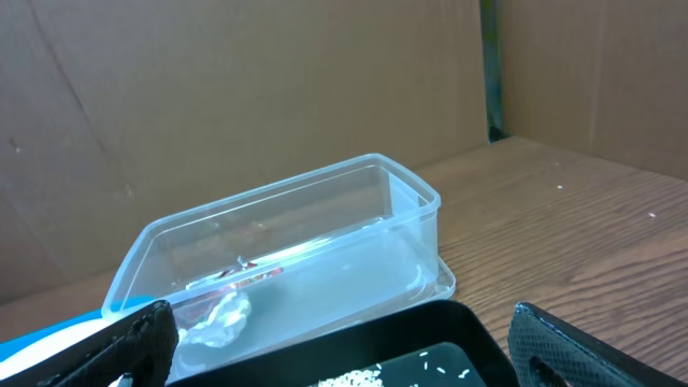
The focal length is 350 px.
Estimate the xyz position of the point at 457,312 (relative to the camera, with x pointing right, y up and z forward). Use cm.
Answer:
(9.7, -10.0, 28.9)

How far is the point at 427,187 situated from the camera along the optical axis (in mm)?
352

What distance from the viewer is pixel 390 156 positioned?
0.668 meters

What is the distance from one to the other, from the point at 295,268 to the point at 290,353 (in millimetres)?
69

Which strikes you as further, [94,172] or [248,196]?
[94,172]

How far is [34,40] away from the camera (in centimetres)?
45.5

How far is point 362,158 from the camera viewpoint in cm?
47.4

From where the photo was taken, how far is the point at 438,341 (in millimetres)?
302

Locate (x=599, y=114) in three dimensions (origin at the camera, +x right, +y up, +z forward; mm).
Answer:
(393, 118, 526)

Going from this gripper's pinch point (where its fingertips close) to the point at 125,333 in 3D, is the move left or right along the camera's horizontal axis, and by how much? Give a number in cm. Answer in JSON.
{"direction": "left", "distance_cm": 4.6}

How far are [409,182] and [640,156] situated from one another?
0.362 metres

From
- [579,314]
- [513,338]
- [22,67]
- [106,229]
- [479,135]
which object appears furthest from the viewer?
[479,135]

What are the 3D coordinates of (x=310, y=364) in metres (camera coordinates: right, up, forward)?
(-0.026, -0.146, 0.293)

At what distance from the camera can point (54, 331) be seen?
41.0cm

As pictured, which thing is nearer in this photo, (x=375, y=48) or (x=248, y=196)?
(x=248, y=196)

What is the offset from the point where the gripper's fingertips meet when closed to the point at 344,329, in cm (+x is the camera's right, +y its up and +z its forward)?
(0.3, -8.0, 19.6)

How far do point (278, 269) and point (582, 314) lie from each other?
26.6 centimetres

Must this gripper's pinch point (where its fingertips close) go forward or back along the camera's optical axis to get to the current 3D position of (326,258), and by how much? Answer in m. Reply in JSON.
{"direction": "forward", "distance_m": 0.214}

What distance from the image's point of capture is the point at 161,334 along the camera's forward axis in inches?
3.49

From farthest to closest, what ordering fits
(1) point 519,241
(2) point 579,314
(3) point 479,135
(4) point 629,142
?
(3) point 479,135
(4) point 629,142
(1) point 519,241
(2) point 579,314

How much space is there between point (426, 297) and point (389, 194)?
156 mm

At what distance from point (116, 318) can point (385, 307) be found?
0.236 m

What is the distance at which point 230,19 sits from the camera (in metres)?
0.512

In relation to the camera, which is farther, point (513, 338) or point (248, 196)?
point (248, 196)

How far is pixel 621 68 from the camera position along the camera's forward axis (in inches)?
18.62

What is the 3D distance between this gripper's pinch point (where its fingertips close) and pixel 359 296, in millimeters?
256

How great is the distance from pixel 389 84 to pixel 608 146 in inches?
14.10
